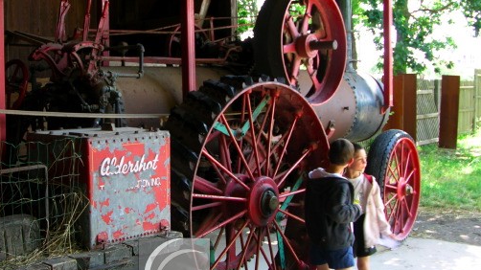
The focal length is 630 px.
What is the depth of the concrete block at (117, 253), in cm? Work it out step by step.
Edge pixels: (104, 256), (132, 249)
True size ~ 16.1 cm
Size in pixels = sqrt((132 - 104)**2 + (256 - 249)**2) = 29 px
Depth = focal length * true size / size in pixels = 630 * 16.1 / 29 = 349.8 cm
